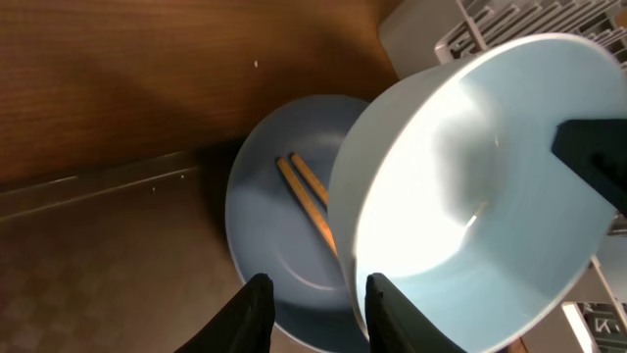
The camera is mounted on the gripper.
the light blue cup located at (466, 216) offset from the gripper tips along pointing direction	70 millimeters.
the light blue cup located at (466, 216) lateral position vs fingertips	Right by 80 millimeters.
